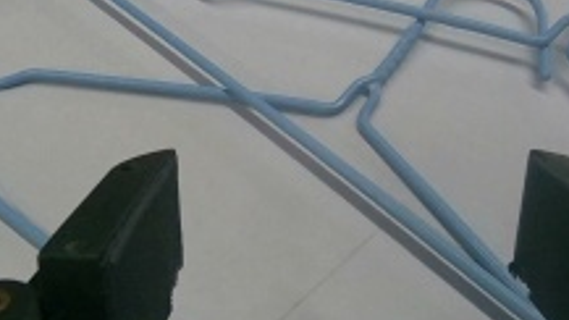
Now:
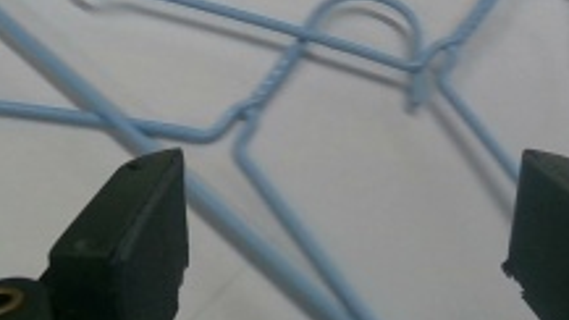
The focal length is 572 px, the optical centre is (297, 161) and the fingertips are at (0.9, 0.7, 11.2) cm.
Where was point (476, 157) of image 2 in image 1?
out of view
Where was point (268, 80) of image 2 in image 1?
[389, 57]
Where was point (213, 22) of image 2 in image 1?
[331, 8]
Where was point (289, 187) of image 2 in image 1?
[417, 156]
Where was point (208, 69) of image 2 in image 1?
[328, 50]
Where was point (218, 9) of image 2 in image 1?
out of view
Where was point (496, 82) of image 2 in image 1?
out of view
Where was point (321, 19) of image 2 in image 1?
[440, 1]
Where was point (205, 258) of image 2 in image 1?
[333, 224]
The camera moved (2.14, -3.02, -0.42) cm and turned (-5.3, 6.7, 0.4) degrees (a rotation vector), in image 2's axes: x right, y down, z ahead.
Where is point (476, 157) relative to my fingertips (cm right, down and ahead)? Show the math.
Match in image 1: out of view, so can't triangulate
Estimated depth ≈ 21.7 cm
Right of the camera = (x - centre x) * depth / focal length = (476 - 297) * 21.7 / 572 = 6.8 cm
Down from the camera = (y - centre y) * depth / focal length = (157 - 161) * 21.7 / 572 = -0.2 cm
Offset = (right, down, depth) - fingertips = (6.8, -0.2, 21.7) - (0.9, 0.7, 11.2) = (5.9, -0.9, 10.5) cm
If I closed now, would that point be between the fingertips? no
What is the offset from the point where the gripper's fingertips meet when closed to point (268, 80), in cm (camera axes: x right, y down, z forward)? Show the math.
Match in image 1: (389, 57)
Lens distortion: small
With the camera's turn undone = (389, 57) rotated by (5.3, -6.7, -0.4) degrees = (322, 2)
Shift in y = 2 - 80 = -78 px
Pixels from centre = 2 - 161 = -159 px
Depth = (focal length * move down - pixels from centre * move ahead) / shift = (572 * (-3.02) - (-159) * (-0.42)) / (-78) = (-1727.44 - 66.78) / (-78) = -1794.22 / (-78) = 23.0 cm
Right of the camera = (x - centre x) * depth / focal length = (268 - 297) * 23.0 / 572 = -1.2 cm
Down from the camera = (y - centre y) * depth / focal length = (80 - 161) * 23.0 / 572 = -3.3 cm
Offset = (right, down, depth) - fingertips = (-1.2, -3.3, 23.0) - (0.9, 0.7, 11.2) = (-2.1, -4.0, 11.8) cm
If I closed now, would that point be between the fingertips? no
